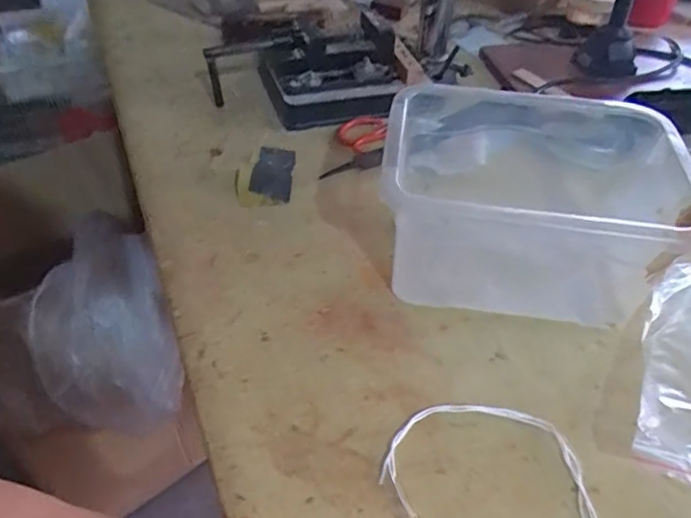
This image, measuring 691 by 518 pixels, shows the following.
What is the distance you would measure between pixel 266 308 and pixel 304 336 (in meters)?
0.044

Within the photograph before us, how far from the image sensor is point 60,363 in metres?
0.719

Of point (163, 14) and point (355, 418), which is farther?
point (163, 14)

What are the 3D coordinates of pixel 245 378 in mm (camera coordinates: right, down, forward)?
(-75, 90, 434)

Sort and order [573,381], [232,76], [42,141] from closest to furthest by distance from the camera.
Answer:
[573,381] < [232,76] < [42,141]

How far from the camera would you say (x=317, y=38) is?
720 millimetres

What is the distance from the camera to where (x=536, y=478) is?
1.275 feet

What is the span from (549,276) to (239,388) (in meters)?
0.275

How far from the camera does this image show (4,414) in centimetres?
75.7

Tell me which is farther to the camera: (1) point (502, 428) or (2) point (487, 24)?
(2) point (487, 24)

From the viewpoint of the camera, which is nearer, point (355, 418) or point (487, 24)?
point (355, 418)

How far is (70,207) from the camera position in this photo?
0.980m

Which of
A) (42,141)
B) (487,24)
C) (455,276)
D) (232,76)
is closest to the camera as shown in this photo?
(455,276)

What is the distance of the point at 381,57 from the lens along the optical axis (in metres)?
0.728

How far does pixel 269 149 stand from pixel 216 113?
0.133 metres

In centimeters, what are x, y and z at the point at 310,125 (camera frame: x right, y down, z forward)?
(-4.2, -16.2, 70.3)

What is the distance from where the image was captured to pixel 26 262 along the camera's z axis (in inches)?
36.33

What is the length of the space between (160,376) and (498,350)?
1.497 ft

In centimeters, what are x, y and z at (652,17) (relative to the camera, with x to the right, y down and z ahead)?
(53.0, -41.7, 99.8)

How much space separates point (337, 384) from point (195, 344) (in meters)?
0.116

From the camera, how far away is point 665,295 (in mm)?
492

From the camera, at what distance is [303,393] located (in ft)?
1.408

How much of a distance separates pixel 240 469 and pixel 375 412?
10.4cm
